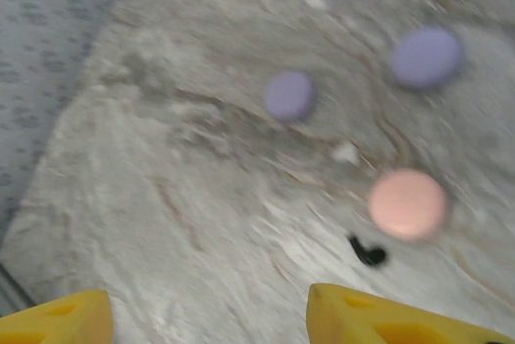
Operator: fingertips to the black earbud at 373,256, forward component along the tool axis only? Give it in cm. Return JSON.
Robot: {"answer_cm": 14.9}
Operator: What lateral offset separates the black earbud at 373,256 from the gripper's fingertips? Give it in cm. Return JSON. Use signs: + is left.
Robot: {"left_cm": -12.0}
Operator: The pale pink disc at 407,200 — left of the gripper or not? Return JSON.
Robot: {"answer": false}
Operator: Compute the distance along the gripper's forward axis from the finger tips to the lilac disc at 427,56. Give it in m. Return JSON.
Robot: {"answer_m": 0.225}
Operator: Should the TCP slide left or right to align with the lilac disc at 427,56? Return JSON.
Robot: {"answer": "right"}
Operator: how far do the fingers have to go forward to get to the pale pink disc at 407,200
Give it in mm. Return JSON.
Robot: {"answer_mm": 154}
